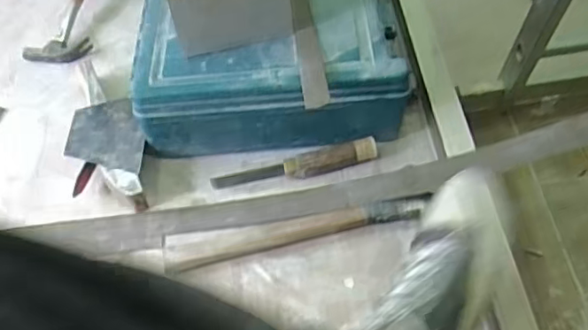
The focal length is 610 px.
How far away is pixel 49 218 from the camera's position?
752 millimetres

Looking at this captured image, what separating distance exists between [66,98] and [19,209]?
20.1 centimetres

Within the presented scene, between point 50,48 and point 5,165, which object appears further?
point 50,48

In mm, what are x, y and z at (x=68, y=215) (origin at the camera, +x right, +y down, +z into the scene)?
(-278, 62, 754)

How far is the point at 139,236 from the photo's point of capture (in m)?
0.733

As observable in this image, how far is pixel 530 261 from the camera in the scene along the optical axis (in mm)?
1072

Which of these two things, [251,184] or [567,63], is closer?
[251,184]

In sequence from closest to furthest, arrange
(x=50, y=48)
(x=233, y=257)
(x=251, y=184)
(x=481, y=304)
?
(x=481, y=304) < (x=233, y=257) < (x=251, y=184) < (x=50, y=48)

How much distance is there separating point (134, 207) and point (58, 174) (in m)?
0.130

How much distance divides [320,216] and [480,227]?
0.223 metres

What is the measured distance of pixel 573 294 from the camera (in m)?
1.034

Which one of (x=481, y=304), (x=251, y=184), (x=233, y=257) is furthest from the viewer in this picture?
(x=251, y=184)

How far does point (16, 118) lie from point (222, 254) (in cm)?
40.1

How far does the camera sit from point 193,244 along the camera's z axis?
0.702m

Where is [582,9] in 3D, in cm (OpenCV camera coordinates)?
(67.1, -36.3, 141.9)

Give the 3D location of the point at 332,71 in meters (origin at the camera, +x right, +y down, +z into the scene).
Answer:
(0.045, -0.111, 0.720)

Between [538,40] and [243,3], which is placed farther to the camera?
[538,40]

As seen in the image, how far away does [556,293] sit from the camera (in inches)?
40.92

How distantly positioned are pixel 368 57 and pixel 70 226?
41.4 centimetres

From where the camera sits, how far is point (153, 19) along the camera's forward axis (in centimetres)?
80.9

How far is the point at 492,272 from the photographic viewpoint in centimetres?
51.1

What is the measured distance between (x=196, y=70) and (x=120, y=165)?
5.96 inches

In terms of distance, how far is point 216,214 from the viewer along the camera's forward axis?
2.457ft
